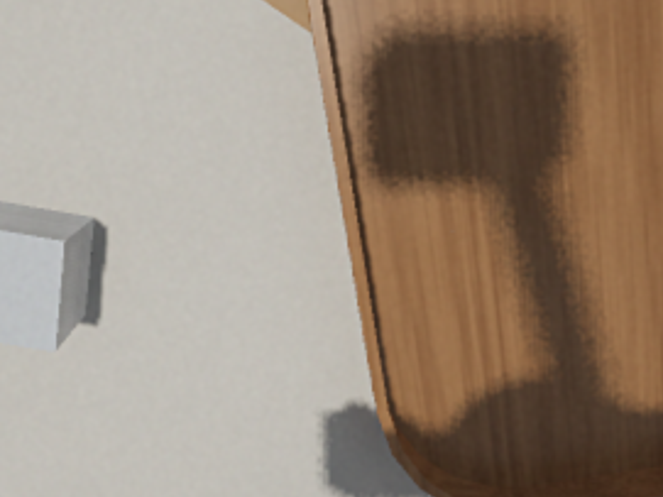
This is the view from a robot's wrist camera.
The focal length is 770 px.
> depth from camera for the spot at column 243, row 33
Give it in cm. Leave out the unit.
21.2
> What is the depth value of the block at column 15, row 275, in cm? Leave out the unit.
19.4
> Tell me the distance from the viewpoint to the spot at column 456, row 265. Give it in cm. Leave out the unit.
22.7
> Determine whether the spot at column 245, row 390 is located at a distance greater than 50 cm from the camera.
No
